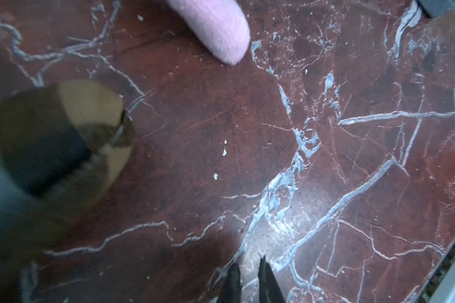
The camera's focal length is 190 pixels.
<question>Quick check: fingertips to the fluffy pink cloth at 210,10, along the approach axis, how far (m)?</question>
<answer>Roughly 0.069 m.</answer>
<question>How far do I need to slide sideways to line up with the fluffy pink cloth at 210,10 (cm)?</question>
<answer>2.2 cm left, roughly.</answer>
